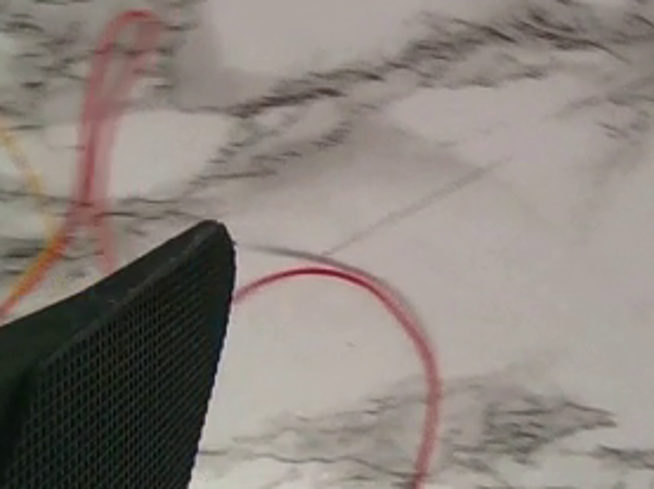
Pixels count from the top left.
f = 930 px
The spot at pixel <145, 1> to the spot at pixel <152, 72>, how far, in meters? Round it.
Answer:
0.02m.
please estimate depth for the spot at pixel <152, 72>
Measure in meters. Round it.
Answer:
0.28m.
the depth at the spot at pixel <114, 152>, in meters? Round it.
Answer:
0.29m.
